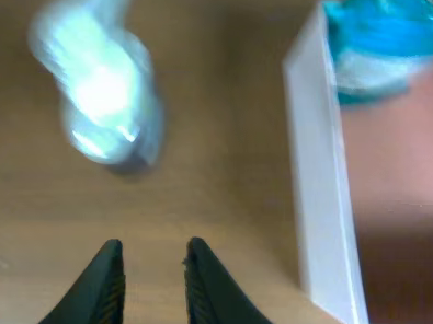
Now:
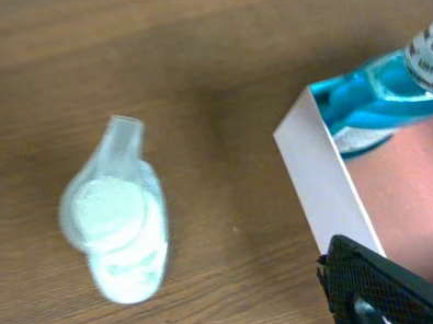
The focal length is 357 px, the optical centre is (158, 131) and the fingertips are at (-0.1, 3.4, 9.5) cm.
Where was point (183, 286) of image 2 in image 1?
[161, 185]
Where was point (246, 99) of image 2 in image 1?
[269, 27]
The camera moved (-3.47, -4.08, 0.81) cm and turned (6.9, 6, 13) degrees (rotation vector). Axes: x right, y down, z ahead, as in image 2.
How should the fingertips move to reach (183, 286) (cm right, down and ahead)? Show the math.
Same point in image 1: (161, 185)
Lens distortion: small
Corrected for the turn = (161, 185) rotated by (-6.9, -6, -13) degrees = (141, 232)
Shift in y = 232 − 286 = -54 px
Pixels from centre = 232 − 131 = 101 px
Depth = (focal length × move down − pixels from centre × move ahead) / shift = (357 × (-4.08) − 101 × 0.81) / (-54) = (-1456.56 − 81.81) / (-54) = -1538.37 / (-54) = 28.5 cm
Right of the camera = (x − centre x) × depth / focal length = (183 − 158) × 28.5 / 357 = 2.0 cm
Down from the camera = (y − centre y) × depth / focal length = (286 − 131) × 28.5 / 357 = 12.4 cm
From the fingertips = (right, down, depth) − fingertips = (2.0, 12.4, 28.5) − (-0.1, 3.4, 9.5) = (2.1, 9.0, 19.0) cm
Between the fingers? no
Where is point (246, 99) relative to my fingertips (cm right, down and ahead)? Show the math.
Same point in image 1: (269, 27)
Lens distortion: small
Corrected for the turn = (269, 27) rotated by (-6.9, -6, -13) degrees = (207, 57)
Shift in y = 57 − 99 = -42 px
Pixels from centre = 57 − 131 = -74 px
Depth = (focal length × move down − pixels from centre × move ahead) / shift = (357 × (-4.08) − (-74) × 0.81) / (-42) = (-1456.56 − (-59.94)) / (-42) = -1396.62 / (-42) = 33.3 cm
Right of the camera = (x − centre x) × depth / focal length = (246 − 158) × 33.3 / 357 = 8.2 cm
Down from the camera = (y − centre y) × depth / focal length = (99 − 131) × 33.3 / 357 = -3.0 cm
From the fingertips = (right, down, depth) − fingertips = (8.2, -3.0, 33.3) − (-0.1, 3.4, 9.5) = (8.3, -6.4, 23.8) cm
Between the fingers? no
